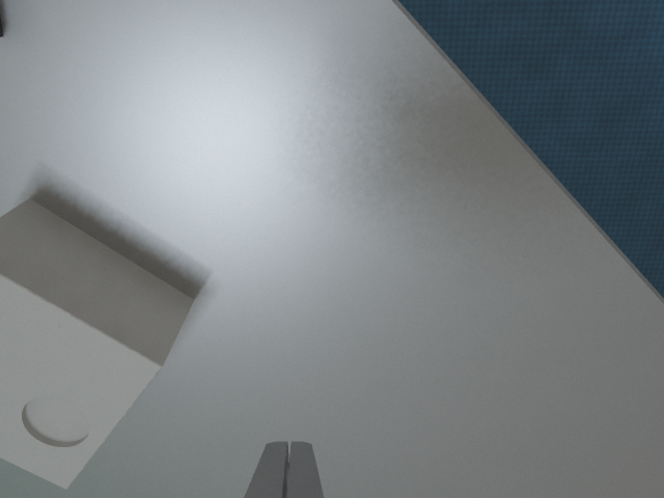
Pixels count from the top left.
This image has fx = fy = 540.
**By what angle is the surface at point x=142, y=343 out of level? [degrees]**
Roughly 90 degrees

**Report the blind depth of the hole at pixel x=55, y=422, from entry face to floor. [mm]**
Roughly 3 millimetres

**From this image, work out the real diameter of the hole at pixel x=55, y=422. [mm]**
Roughly 31 millimetres

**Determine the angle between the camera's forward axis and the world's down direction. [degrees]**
Roughly 25 degrees

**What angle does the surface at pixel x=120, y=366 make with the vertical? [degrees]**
Roughly 90 degrees

